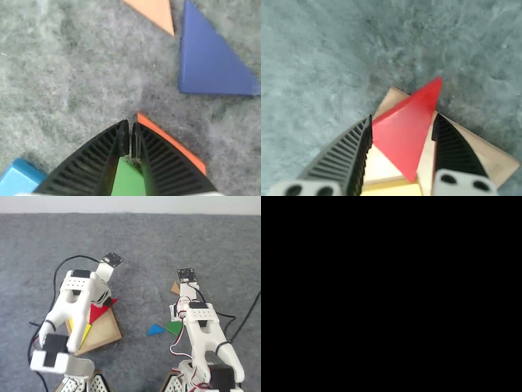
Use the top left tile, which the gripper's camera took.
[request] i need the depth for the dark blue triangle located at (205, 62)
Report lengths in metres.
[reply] 0.116 metres
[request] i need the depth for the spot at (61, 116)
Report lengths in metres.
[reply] 0.133 metres
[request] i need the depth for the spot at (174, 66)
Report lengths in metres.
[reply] 0.124 metres
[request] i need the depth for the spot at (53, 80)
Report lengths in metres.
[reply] 0.129 metres
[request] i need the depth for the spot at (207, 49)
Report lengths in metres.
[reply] 0.114 metres
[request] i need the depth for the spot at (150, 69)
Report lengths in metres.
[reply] 0.125 metres
